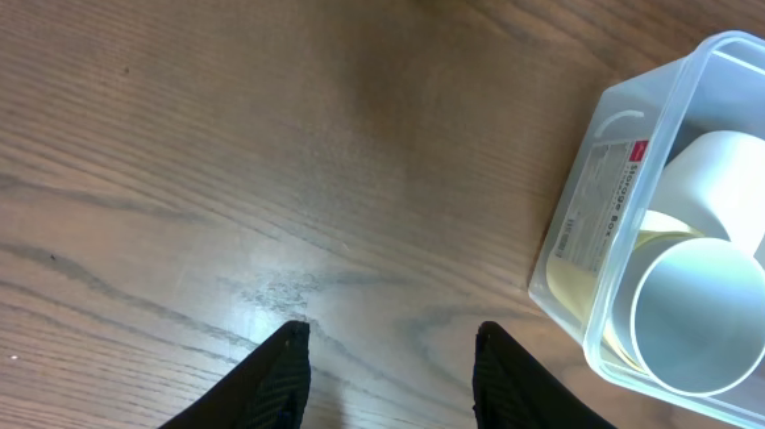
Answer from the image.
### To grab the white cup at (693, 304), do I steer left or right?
right

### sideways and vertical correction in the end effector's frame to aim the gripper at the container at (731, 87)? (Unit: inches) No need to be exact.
right 8 in; up 1 in

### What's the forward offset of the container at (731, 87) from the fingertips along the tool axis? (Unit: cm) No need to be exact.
17 cm

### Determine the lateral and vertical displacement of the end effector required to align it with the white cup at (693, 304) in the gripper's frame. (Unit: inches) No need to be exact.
right 6 in; down 3 in

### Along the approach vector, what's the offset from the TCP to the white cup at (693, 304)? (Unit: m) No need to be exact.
0.10 m

